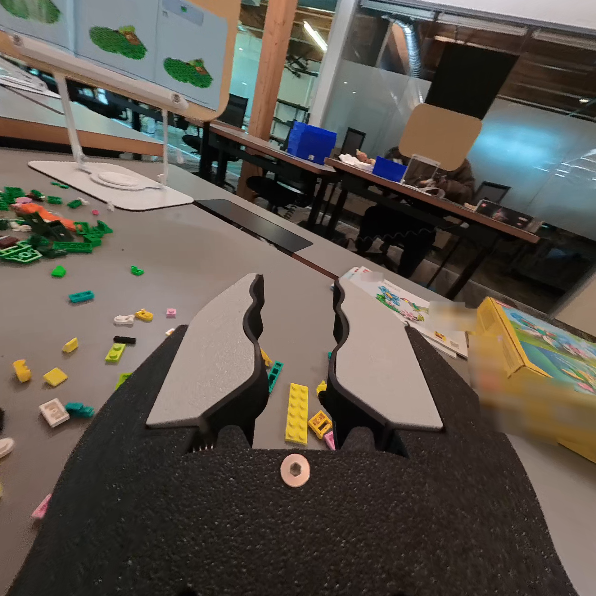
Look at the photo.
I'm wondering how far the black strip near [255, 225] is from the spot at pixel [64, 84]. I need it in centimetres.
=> Around 35.4 centimetres
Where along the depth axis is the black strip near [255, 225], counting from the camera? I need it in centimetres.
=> Around 51.6 centimetres
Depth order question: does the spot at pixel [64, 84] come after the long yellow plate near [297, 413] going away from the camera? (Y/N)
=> Y
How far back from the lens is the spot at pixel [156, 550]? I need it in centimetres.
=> Around 4.0 centimetres
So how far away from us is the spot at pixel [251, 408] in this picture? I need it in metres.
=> Around 0.071 metres
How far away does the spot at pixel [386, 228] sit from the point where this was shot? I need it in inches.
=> Around 72.3 inches
